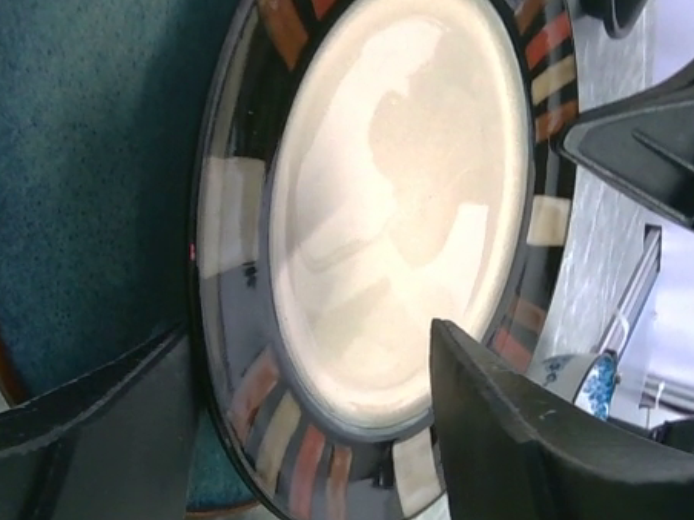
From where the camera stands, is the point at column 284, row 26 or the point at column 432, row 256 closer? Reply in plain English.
The point at column 284, row 26, by the look of it.
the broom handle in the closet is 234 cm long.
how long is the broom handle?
234 cm
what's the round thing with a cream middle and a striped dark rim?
a plate
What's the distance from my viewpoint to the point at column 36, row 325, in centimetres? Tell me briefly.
Roughly 13.1cm.
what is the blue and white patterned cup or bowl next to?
a metal rod
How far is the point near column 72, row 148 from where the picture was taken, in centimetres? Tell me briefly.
About 13.2cm.
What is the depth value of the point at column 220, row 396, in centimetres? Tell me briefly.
Somewhere near 14.3cm.
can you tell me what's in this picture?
a cream plate with a dark rim and colored stripes is between dark gripper fingers, with a speckled teal surface on one side and a metal surface with a blue and white cup or bowl on the other.
